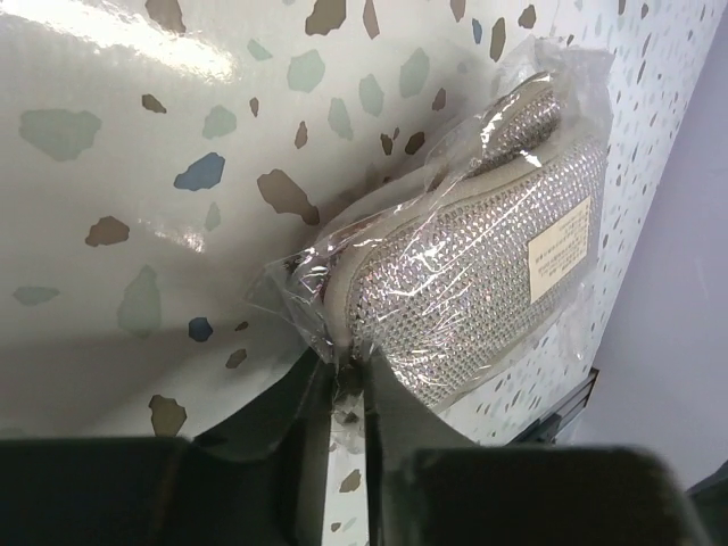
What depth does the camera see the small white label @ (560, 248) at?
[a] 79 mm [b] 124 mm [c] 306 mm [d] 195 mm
[d] 195 mm
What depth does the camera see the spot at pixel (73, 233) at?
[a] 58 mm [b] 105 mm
[b] 105 mm
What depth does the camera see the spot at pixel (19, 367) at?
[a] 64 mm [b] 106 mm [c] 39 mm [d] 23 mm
[b] 106 mm
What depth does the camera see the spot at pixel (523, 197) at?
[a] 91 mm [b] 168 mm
[b] 168 mm
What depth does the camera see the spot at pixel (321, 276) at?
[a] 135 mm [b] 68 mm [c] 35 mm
[a] 135 mm
